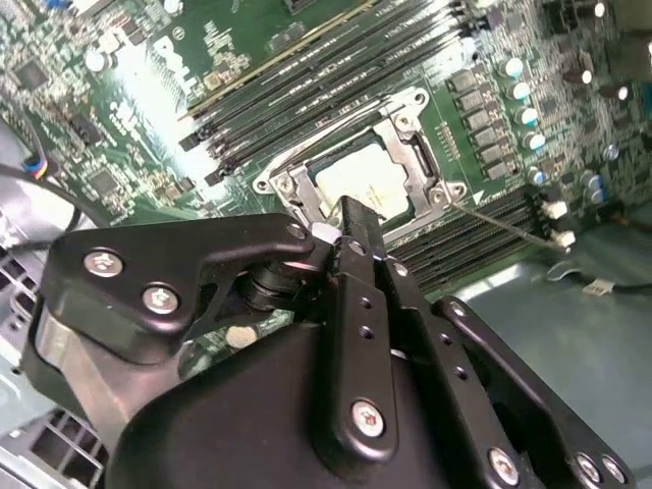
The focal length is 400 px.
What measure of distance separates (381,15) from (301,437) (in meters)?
0.188

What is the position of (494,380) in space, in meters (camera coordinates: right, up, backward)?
(0.044, -0.035, -0.102)

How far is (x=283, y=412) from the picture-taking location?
6.5 centimetres

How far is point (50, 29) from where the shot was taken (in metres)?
0.188

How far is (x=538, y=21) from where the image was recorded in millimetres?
192

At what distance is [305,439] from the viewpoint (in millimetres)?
62

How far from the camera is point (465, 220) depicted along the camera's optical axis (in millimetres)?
237

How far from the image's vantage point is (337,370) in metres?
0.069

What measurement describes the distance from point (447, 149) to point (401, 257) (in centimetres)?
6.8

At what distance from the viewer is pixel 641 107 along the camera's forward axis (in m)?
0.212

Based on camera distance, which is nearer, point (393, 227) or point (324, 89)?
point (324, 89)

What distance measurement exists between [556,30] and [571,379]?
0.165m

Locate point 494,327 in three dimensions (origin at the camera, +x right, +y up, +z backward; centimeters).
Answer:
(9.6, -4.8, -22.7)

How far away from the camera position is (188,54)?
19.5cm

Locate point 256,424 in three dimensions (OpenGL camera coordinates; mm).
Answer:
(-10, -27, -61)

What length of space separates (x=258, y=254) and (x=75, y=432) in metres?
0.216

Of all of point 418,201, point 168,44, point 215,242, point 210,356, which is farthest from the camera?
point 210,356

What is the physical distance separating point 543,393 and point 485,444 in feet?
0.125

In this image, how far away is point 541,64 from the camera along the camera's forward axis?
0.201m

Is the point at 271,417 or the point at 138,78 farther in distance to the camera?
the point at 138,78

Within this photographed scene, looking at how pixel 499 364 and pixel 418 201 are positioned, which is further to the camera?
pixel 418 201

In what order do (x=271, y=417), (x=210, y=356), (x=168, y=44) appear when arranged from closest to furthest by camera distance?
(x=271, y=417) → (x=168, y=44) → (x=210, y=356)

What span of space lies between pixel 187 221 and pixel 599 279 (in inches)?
8.57
